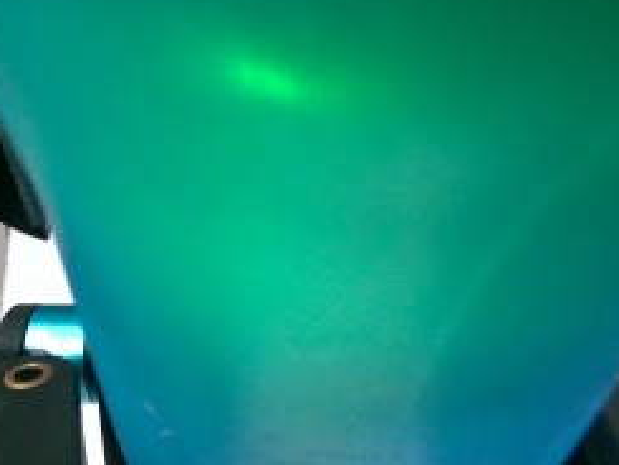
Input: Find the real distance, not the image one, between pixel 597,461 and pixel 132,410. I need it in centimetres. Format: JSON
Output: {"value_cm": 5.8}
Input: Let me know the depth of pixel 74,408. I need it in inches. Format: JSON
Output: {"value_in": 2.6}
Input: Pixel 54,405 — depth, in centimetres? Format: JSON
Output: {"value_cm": 6.6}
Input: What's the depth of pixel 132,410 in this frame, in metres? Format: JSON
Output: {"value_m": 0.065}
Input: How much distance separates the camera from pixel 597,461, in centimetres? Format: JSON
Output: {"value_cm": 7.3}
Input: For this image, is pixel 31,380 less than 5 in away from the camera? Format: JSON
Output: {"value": true}
